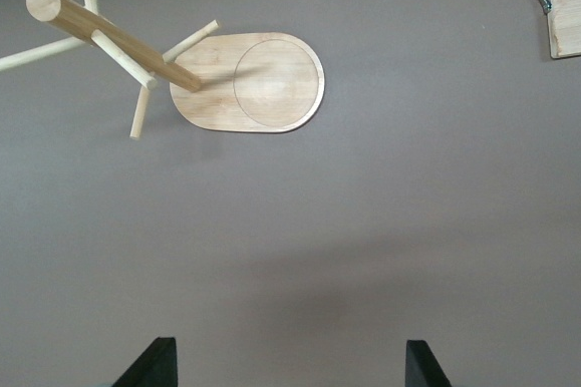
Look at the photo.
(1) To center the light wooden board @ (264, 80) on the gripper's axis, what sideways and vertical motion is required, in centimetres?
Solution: Move 6.4 cm to the left and 19.4 cm up.
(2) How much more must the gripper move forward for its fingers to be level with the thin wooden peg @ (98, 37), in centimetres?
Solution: Looks like 14.8 cm.
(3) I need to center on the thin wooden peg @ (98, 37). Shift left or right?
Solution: Left, I think.
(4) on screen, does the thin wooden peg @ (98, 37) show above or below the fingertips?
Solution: The thin wooden peg @ (98, 37) appears above the fingertips in the 2D image.
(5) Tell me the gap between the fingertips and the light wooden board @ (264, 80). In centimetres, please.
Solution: Distance is 44.4 cm.
